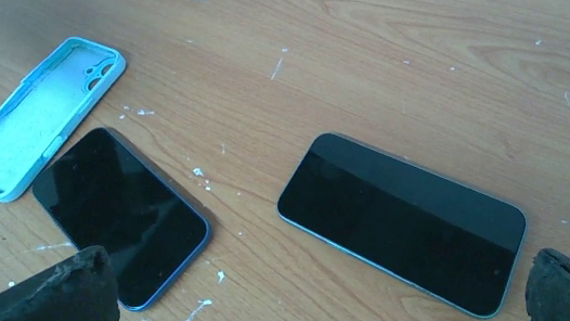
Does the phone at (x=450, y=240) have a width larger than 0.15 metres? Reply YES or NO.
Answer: NO
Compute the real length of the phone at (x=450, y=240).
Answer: I make the phone at (x=450, y=240) about 0.146 metres.
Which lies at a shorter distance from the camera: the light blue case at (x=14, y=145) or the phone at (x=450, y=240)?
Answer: The phone is closer to the camera.
